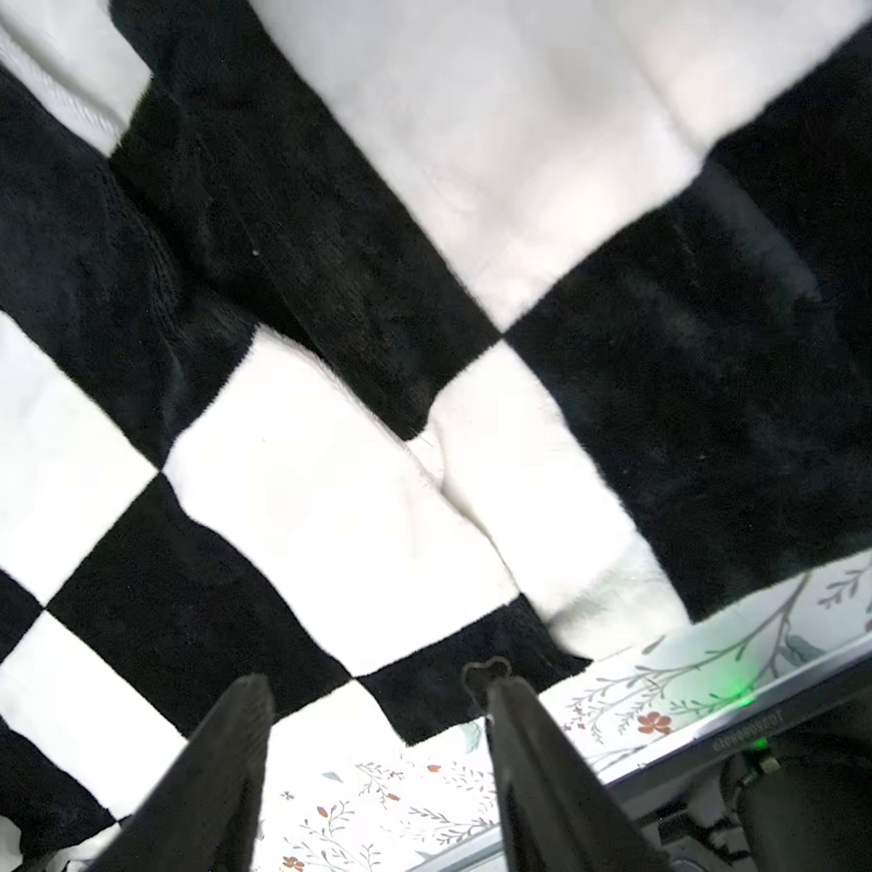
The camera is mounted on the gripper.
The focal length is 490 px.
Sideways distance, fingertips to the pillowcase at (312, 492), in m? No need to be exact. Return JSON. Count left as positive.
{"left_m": 0.04}
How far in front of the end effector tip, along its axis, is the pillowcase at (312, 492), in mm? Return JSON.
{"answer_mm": 127}
